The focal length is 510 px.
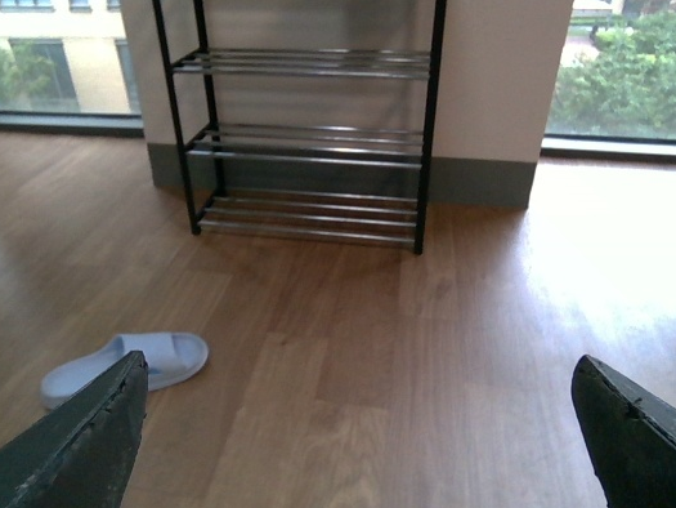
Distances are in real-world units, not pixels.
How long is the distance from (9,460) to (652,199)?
1.50 m

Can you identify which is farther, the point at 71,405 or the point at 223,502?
the point at 223,502

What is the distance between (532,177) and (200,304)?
0.82 m

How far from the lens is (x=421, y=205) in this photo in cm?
108.3

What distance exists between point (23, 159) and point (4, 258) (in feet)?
1.98

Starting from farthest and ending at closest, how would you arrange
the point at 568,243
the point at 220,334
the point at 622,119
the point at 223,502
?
the point at 622,119, the point at 568,243, the point at 220,334, the point at 223,502

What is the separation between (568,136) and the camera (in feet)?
5.09

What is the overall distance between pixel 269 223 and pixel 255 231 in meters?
0.04

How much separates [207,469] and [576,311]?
66.8 centimetres

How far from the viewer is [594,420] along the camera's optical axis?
0.09 metres

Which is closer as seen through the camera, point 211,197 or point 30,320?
point 30,320

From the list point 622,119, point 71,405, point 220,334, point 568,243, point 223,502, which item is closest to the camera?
point 71,405

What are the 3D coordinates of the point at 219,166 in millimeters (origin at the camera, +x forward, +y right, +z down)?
(1339, -312, -229)

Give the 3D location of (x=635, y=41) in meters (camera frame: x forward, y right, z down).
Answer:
(1.381, 0.790, -0.564)

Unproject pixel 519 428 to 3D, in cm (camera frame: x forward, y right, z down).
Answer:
(70.4, 24.6, 23.7)

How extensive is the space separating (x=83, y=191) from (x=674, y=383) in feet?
4.38

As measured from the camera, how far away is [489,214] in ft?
4.05

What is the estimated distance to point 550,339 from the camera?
85.0cm

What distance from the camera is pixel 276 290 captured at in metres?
0.96

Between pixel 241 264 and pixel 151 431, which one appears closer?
pixel 151 431

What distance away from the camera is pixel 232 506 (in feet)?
2.01

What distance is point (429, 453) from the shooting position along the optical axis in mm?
673

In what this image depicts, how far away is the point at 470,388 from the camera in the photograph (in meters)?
0.76
